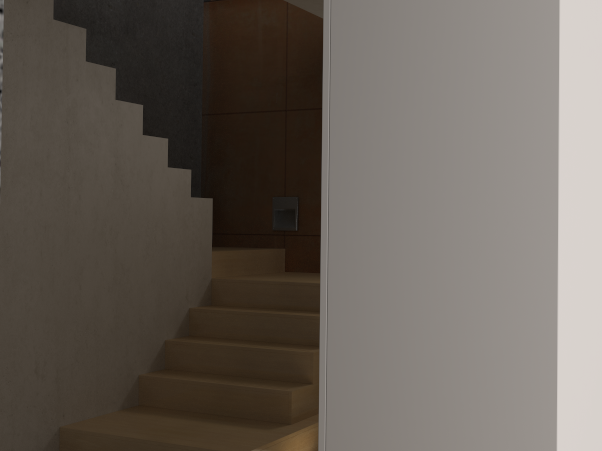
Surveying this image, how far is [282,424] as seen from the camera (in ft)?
16.0

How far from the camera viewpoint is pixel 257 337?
219 inches

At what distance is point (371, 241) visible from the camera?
219 centimetres

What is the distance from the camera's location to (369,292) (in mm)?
2190

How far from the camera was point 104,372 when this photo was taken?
16.8ft

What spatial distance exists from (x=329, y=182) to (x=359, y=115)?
0.19 meters

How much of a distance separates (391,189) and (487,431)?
61 centimetres

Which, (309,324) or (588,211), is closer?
(588,211)

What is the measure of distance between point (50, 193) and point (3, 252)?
17.1 inches

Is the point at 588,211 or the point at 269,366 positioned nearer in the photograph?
the point at 588,211

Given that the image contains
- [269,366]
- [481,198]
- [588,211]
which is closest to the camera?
[481,198]

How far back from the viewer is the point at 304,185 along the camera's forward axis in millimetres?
6829

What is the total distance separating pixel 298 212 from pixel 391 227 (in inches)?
185

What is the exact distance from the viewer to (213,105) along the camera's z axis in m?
7.24

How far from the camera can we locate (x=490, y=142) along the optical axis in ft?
6.71

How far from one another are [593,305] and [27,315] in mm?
3136

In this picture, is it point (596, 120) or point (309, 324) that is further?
point (309, 324)

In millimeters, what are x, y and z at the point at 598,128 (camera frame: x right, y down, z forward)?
(816, -266, 2396)

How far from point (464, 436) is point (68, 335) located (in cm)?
323

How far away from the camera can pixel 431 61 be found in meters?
2.11

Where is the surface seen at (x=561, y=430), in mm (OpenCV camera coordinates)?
(593, 466, 2006)

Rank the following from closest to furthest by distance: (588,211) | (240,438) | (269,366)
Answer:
(588,211)
(240,438)
(269,366)

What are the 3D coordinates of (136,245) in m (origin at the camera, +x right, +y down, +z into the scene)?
(-0.98, 0.12, 5.34)
